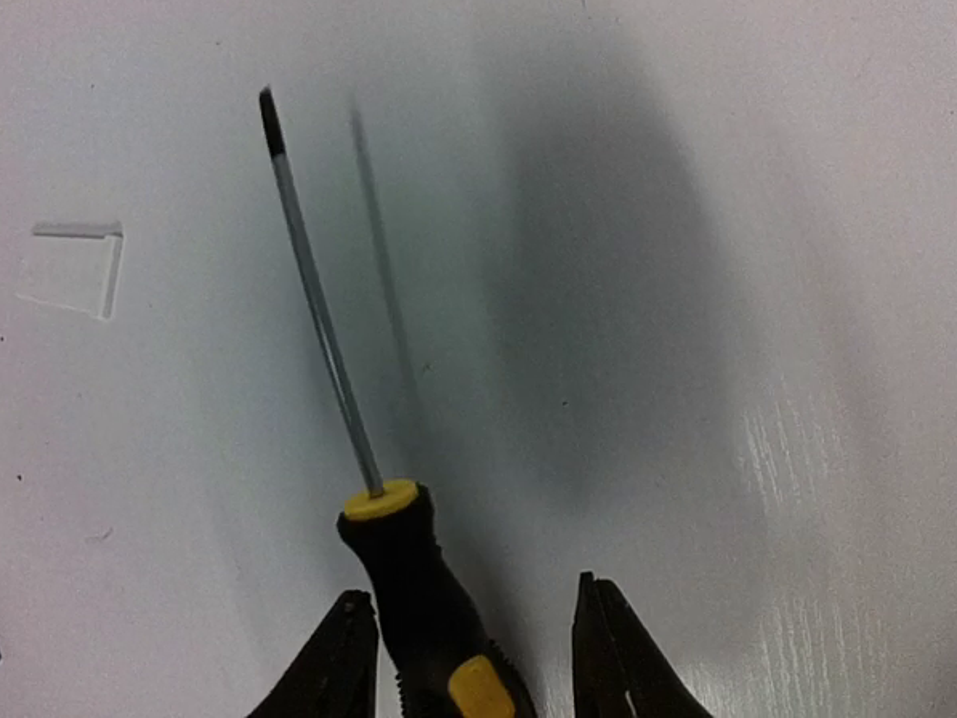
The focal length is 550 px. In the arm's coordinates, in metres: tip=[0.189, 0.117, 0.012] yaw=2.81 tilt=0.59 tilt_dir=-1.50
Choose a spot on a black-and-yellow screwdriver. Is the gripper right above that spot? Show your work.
Black-and-yellow screwdriver: at (430, 622)
Spot straight below the gripper: (495, 576)
Offset right in the image: about -0.012 m
Offset up in the image: about -0.007 m
Image right, in the arm's axes = (cos(yaw), sin(yaw)) = (cos(2.81), sin(2.81)) = (-0.946, 0.326)
Image up, in the arm's axes = (-sin(yaw), cos(yaw)) = (-0.326, -0.946)
Move = offset right * image right + offset up * image up = -0.012 * (-0.946, 0.326) + (-0.007) * (-0.326, -0.946) = (0.014, 0.003) m
Goal = tip + move = (0.189, 0.117) + (0.014, 0.003) = (0.203, 0.120) m
Length of the move = sqrt(0.014^2 + 0.003^2) = 0.014 m
Lined up (within 0.02 m)? 0.014 < 0.02, so yes
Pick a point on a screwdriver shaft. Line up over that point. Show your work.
Screwdriver shaft: at (318, 318)
Spot straight below the gripper: (495, 576)
Offset right in the image: about -0.043 m
Offset up in the image: about 0.059 m
Image right, in the arm's axes = (cos(yaw), sin(yaw)) = (cos(2.81), sin(2.81)) = (-0.946, 0.326)
Image up, in the arm's axes = (-sin(yaw), cos(yaw)) = (-0.326, -0.946)
Move = offset right * image right + offset up * image up = -0.043 * (-0.946, 0.326) + 0.059 * (-0.326, -0.946) = (0.021, -0.070) m
Goal = tip + move = (0.189, 0.117) + (0.021, -0.070) = (0.210, 0.047) m
Length of the move = sqrt(0.021^2 + (-0.070)^2) = 0.073 m
Lined up before the move (within 0.02 m)? 0.073 >= 0.02, so no
